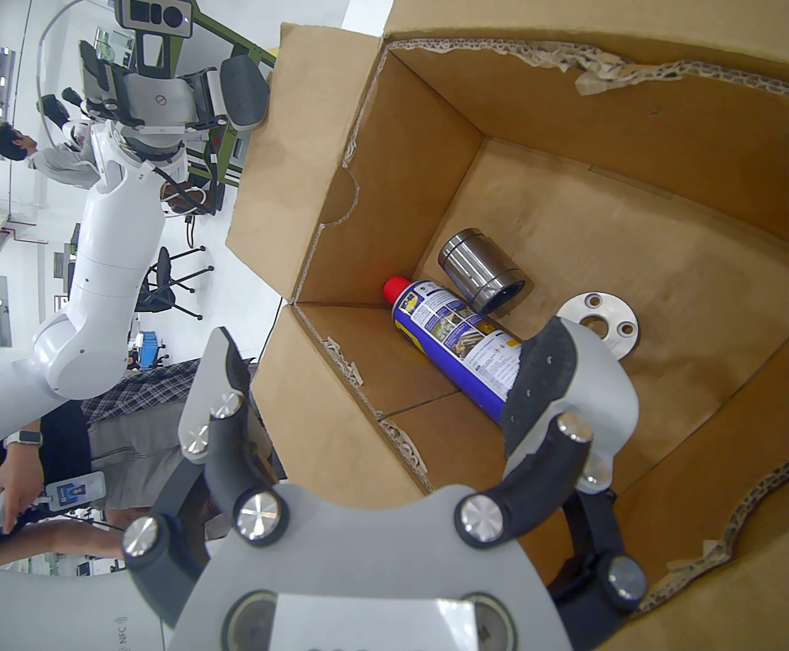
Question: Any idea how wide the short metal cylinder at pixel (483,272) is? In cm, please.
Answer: 5.2 centimetres

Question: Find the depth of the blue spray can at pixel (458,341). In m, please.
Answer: 0.258 metres

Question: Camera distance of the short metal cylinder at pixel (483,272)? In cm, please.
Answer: 25.6 centimetres

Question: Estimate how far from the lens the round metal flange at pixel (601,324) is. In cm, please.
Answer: 22.1 centimetres

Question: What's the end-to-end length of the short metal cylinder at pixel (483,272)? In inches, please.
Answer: 3.7 inches

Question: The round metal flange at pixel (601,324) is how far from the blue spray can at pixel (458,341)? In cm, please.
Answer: 11.3 centimetres

